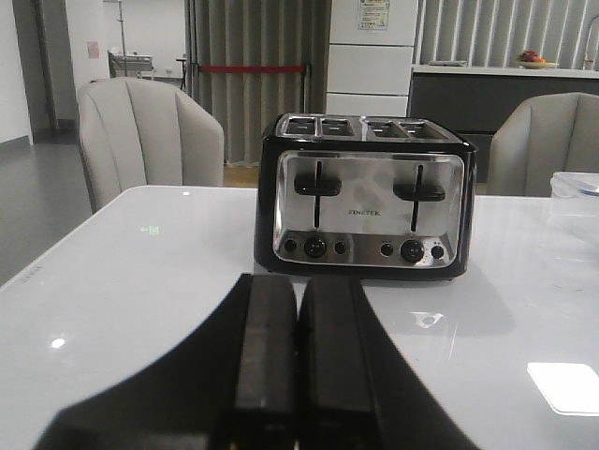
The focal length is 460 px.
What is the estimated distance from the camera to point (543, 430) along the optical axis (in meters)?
0.353

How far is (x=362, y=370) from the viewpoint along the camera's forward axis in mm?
80

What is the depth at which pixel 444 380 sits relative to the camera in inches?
15.81

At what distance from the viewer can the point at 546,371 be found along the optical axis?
419 millimetres

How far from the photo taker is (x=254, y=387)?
75 millimetres

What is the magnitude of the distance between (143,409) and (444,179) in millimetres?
501

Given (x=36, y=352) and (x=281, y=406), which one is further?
(x=36, y=352)

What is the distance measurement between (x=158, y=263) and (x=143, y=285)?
61mm

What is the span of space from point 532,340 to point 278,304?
44.8 cm

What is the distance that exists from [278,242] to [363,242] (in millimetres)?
102

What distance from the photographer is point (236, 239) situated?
0.685 meters

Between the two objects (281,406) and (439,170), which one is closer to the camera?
(281,406)

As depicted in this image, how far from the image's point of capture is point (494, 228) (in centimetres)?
76.4

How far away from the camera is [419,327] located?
47.9 centimetres

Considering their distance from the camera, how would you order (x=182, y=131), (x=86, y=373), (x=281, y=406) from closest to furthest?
(x=281, y=406) < (x=86, y=373) < (x=182, y=131)

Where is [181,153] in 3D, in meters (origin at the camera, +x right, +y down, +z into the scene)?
(-0.423, -0.180, 1.631)

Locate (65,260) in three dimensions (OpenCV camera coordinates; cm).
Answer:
(-30.6, 7.3, 60.4)

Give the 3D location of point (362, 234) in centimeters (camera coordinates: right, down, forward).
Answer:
(7.5, 3.7, 54.9)

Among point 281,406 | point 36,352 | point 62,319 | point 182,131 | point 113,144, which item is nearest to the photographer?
point 281,406

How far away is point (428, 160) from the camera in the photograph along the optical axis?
20.39 inches

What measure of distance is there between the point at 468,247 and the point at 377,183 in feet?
0.454

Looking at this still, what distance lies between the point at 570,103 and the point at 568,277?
1260 mm

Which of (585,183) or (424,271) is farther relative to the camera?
(585,183)
